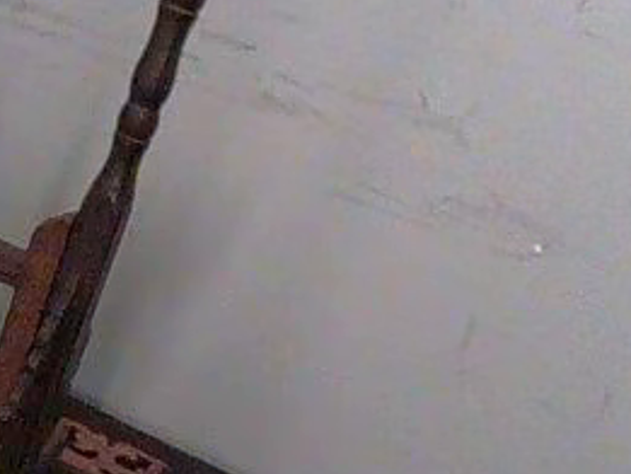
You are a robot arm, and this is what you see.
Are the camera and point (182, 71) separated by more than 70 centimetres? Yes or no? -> No
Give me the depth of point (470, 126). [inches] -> About 15.3 inches.
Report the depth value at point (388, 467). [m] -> Close to 0.431 metres.
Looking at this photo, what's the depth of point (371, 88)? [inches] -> It's roughly 15.4 inches from the lens.
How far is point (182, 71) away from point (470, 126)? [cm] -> Around 11.9 centimetres, point to point.
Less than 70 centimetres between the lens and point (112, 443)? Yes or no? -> Yes
